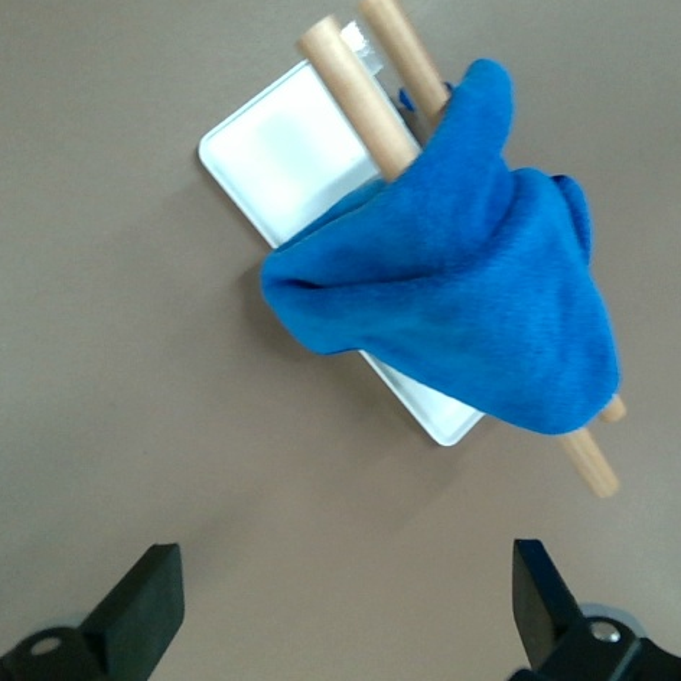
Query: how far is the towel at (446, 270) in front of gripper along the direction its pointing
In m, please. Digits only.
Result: 0.049
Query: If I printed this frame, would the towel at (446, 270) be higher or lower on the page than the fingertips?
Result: higher
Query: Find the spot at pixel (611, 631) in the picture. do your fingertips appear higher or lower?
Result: higher
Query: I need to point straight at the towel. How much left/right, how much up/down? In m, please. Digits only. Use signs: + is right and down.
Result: (0.033, -0.084)
